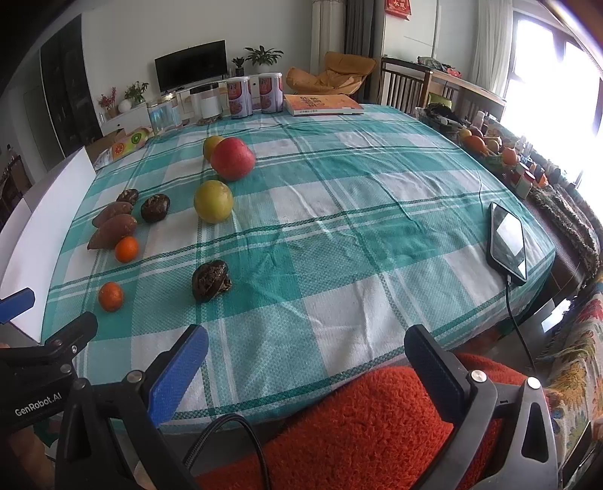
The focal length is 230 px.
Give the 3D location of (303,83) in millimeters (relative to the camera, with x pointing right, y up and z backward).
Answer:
(-19, 1552, -1615)

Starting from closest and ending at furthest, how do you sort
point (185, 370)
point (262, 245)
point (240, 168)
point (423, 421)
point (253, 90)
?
point (185, 370)
point (423, 421)
point (262, 245)
point (240, 168)
point (253, 90)

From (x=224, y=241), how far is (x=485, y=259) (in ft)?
1.07

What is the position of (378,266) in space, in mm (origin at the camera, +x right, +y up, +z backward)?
(75, -7, -229)

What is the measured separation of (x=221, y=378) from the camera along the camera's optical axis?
0.524 feet

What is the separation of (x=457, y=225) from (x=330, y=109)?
46.0cm

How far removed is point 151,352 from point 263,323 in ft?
0.37

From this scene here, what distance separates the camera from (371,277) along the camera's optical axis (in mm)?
220

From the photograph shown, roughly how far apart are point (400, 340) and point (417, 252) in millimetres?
110

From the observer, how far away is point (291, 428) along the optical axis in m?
0.14

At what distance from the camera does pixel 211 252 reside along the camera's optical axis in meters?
0.24

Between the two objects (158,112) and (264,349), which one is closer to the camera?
(264,349)

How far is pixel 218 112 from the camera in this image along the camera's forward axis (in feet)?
1.70

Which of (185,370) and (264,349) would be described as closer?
(185,370)

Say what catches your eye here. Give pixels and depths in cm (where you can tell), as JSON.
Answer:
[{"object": "red fuzzy cloth", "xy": [357, 426], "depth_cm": 11.2}, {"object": "phone", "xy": [507, 241]}]

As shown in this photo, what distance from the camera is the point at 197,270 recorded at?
199 mm

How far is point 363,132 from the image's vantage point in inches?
18.10

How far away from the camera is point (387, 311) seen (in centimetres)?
19.8
